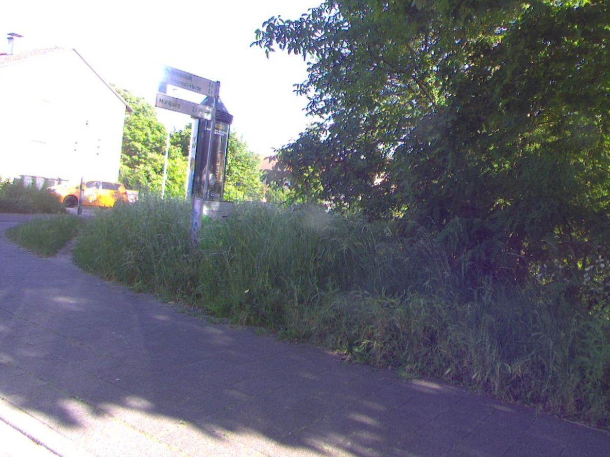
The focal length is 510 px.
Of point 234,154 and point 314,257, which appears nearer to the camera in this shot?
point 314,257

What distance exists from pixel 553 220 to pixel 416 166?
231 cm

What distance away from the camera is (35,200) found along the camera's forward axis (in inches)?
613

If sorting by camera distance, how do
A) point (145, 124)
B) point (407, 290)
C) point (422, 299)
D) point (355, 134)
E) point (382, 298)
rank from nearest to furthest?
point (382, 298), point (422, 299), point (407, 290), point (355, 134), point (145, 124)

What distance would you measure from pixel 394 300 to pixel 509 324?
141 centimetres

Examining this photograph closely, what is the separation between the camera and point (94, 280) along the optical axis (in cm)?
795

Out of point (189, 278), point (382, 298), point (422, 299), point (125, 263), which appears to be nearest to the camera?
point (382, 298)

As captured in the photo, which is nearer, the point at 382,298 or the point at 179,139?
the point at 382,298

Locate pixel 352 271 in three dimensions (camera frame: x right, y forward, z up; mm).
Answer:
(748, 7872, -649)

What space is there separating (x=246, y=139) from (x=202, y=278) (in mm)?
38979

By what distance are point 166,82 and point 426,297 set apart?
471 centimetres

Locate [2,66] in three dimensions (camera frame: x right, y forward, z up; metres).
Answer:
(-18.93, 35.24, 9.92)

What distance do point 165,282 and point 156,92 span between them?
8.43 feet

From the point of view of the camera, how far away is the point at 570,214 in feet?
22.2

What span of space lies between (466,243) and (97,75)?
39038 mm

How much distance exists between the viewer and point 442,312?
17.4 feet

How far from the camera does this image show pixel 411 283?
6.95m

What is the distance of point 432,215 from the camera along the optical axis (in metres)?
7.89

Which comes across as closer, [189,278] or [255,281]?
[255,281]

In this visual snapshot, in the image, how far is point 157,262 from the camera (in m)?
7.36

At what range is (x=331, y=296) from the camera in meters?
5.76

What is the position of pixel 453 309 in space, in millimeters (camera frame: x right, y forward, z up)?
(1638, 5447, -855)

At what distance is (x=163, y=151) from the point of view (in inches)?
1671
